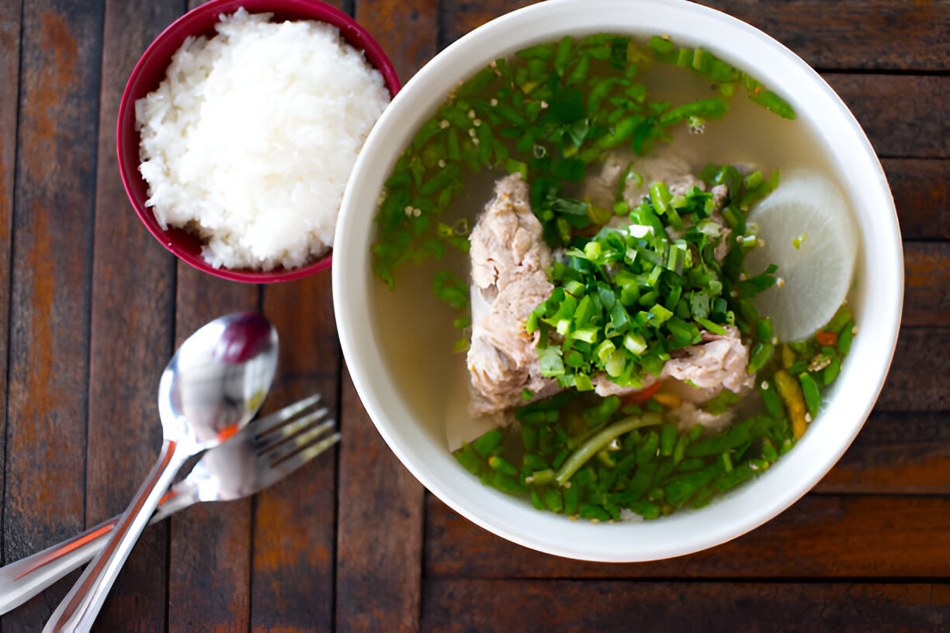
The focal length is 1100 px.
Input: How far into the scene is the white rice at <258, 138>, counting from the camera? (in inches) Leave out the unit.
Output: 16.7
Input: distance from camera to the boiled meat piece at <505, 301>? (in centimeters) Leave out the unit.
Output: 39.9
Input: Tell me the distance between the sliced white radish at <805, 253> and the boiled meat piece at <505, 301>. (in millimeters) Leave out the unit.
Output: 114
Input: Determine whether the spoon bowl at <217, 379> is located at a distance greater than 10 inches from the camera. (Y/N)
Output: Y
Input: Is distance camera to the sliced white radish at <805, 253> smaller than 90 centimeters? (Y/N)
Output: Y
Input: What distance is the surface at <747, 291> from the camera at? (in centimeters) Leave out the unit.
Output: 41.0
